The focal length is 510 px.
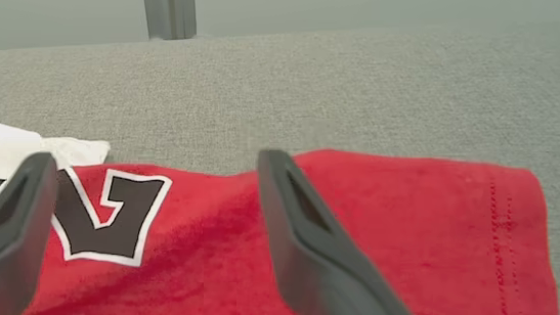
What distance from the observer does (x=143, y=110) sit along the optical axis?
33.2cm

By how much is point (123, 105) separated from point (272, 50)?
0.14 meters

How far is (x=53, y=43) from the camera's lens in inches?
28.23

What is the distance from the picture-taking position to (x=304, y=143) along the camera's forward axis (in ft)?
1.01

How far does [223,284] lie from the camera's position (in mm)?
183

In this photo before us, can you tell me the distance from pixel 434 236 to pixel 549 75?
250 millimetres

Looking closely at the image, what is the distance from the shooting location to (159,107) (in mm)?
335

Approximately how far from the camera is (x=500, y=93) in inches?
14.64

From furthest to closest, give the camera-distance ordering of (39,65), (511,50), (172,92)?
(511,50)
(39,65)
(172,92)

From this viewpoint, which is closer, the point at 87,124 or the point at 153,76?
the point at 87,124

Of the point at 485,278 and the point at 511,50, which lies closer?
the point at 485,278

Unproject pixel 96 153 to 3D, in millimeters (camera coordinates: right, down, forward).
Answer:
(-97, -1, 259)

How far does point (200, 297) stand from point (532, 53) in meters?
0.35

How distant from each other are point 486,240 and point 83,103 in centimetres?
25.3

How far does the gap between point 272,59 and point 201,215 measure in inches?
9.58

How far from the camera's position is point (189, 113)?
13.06 inches

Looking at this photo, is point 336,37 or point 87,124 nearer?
point 87,124

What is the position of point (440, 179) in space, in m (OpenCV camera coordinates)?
(0.058, 0.008, 0.215)

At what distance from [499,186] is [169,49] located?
11.59 inches

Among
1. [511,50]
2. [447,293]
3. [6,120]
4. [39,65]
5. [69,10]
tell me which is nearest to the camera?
[447,293]

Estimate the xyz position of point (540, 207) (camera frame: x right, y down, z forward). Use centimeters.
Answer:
(8.9, 1.7, 21.0)

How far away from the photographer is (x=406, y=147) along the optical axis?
313mm

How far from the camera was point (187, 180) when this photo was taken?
0.680 feet
